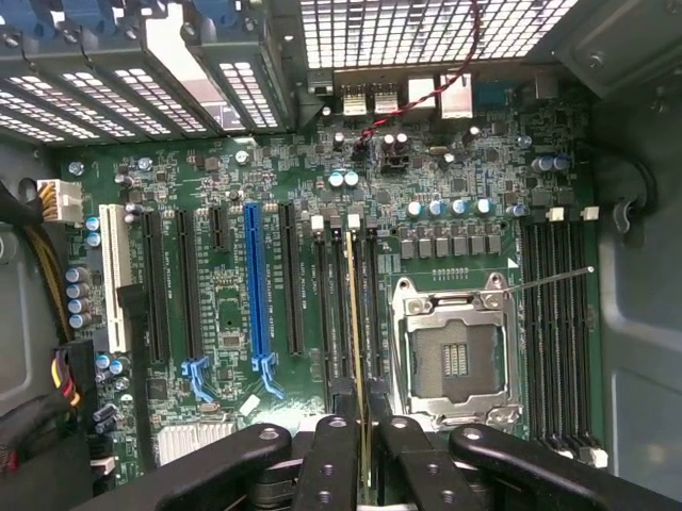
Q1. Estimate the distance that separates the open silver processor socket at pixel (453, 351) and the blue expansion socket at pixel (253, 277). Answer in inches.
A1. The distance is about 5.1 in.

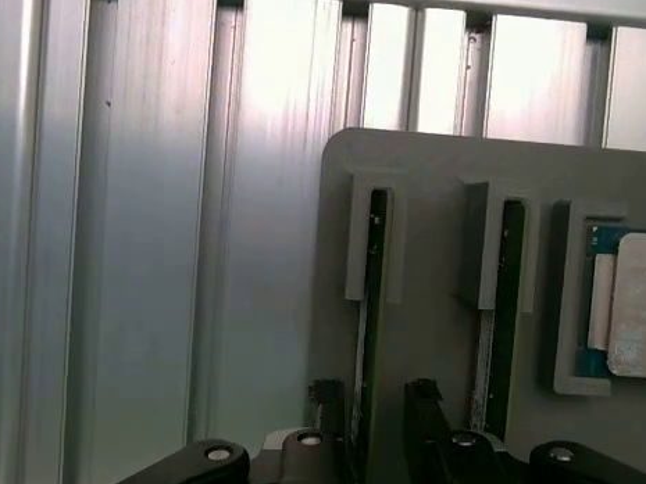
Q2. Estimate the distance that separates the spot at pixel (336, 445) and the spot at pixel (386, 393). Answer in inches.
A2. The distance is about 2.6 in.

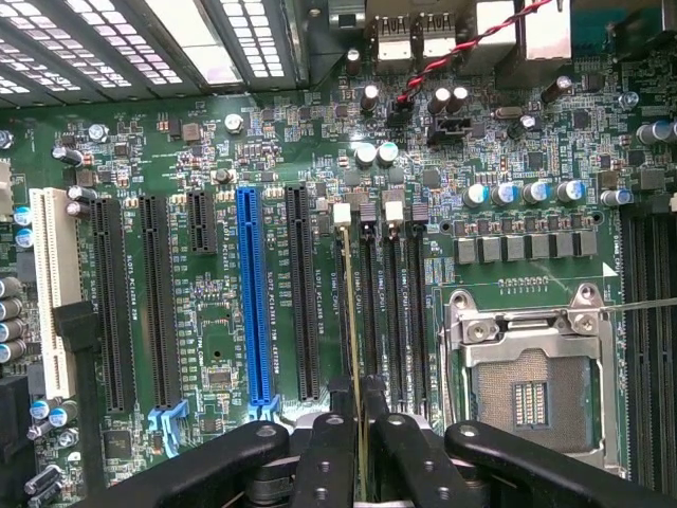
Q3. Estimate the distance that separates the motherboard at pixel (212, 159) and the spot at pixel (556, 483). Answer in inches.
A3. The distance is about 6.5 in.

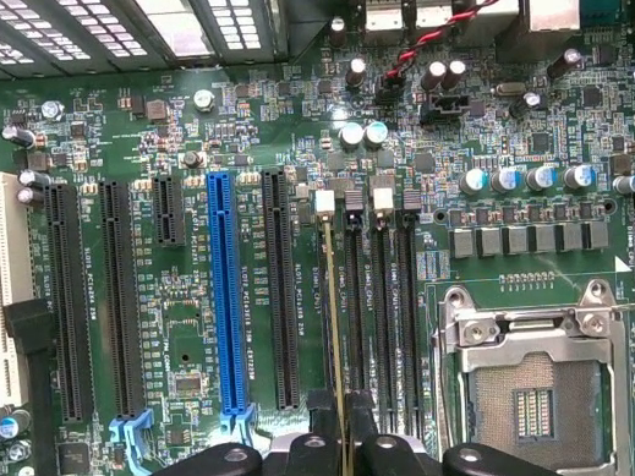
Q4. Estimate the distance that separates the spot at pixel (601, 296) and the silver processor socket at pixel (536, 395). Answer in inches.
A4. The distance is about 1.8 in.

